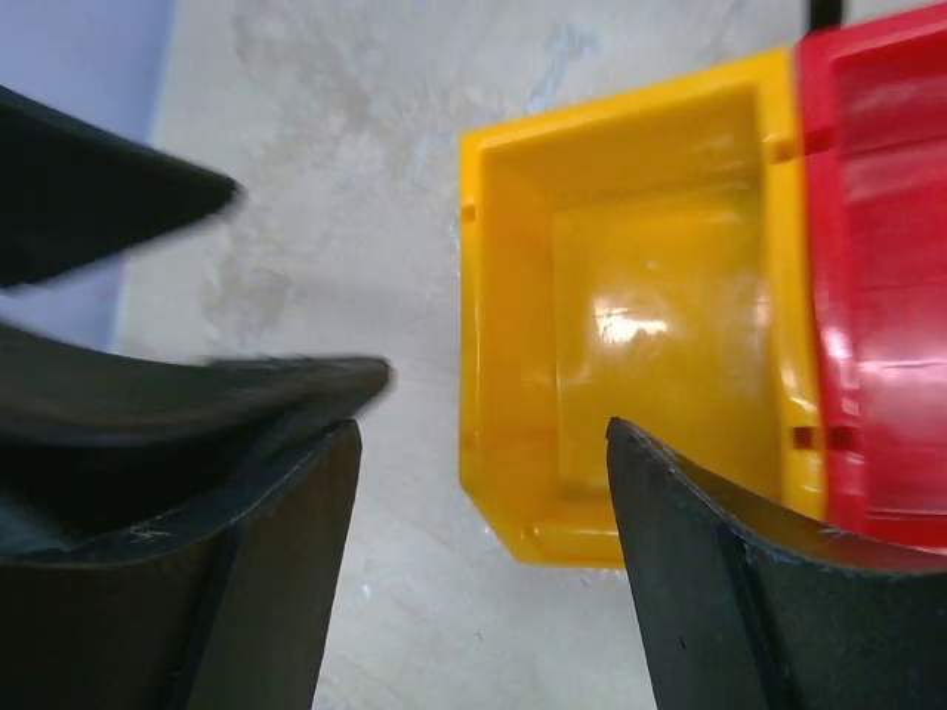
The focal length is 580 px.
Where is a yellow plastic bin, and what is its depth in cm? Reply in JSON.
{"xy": [637, 280], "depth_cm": 27.3}
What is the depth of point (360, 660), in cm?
33.0
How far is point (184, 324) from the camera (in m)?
0.428
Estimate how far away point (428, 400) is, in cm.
32.4
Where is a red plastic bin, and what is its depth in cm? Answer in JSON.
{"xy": [873, 80], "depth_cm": 18.1}
